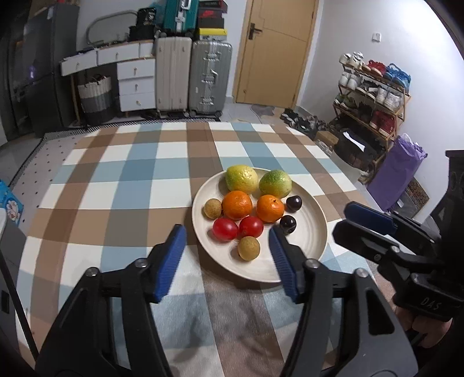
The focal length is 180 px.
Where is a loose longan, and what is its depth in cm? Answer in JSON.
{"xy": [248, 248], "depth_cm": 19.3}
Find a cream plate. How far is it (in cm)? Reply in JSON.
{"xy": [316, 232], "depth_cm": 24.0}
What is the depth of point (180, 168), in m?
0.328
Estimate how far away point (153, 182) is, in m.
0.291
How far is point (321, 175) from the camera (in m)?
0.381
